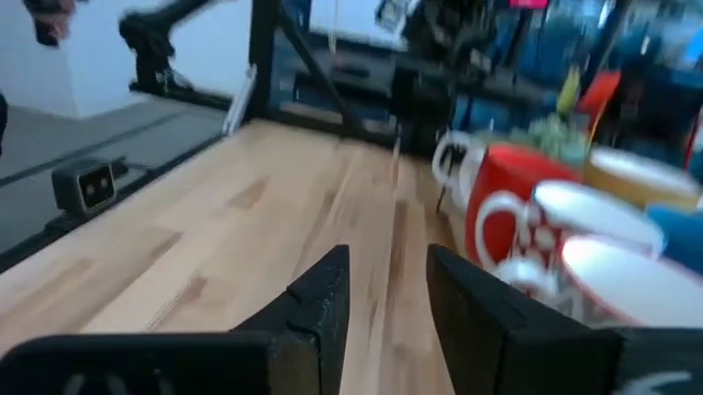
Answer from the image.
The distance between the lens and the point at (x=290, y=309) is 6.5 cm.
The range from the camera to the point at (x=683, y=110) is 203.2 cm.
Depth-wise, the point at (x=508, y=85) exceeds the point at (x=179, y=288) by 75.0 cm.
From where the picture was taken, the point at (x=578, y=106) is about 239.3 cm away.
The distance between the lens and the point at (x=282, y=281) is 34.2 cm.
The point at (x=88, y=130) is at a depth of 254.5 cm.
